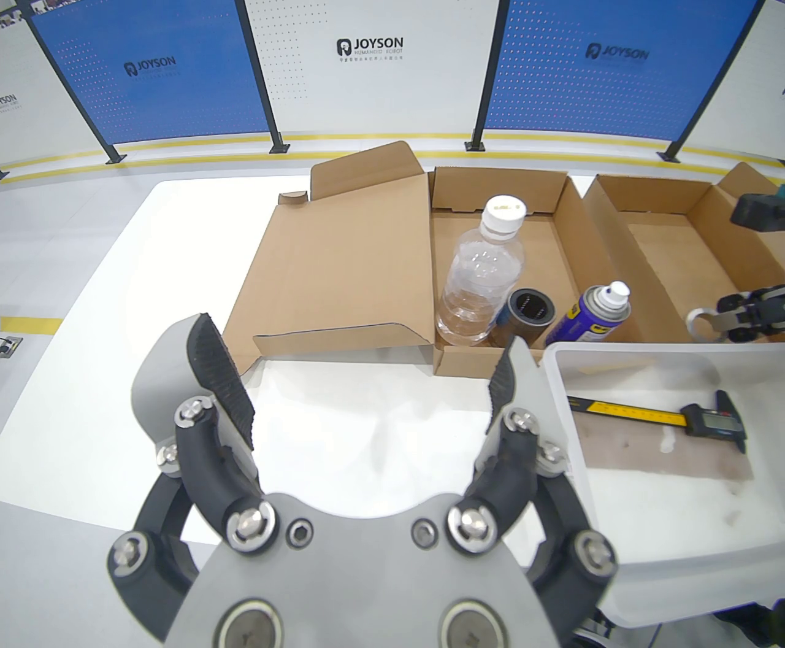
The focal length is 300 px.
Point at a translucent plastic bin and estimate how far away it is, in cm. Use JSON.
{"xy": [671, 547], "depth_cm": 24.4}
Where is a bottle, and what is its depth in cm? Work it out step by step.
Pixel: (486, 269)
Edges: (452, 261), (516, 280)
Size in the image = sqrt((516 - 452)^2 + (280 - 261)^2) = 67 px
Real size: about 6.0 cm
Depth = focal length * real size / size in the image = 300 * 6.0 / 67 = 26.9 cm
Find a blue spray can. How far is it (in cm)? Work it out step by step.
Pixel: (601, 309)
Edges: (575, 304), (607, 335)
Size in the image = sqrt((607 - 575)^2 + (335 - 304)^2) = 45 px
Real size: about 4.3 cm
Depth = focal length * real size / size in the image = 300 * 4.3 / 45 = 28.7 cm
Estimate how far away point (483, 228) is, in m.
0.241
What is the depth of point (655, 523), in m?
0.256
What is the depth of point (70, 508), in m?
0.285
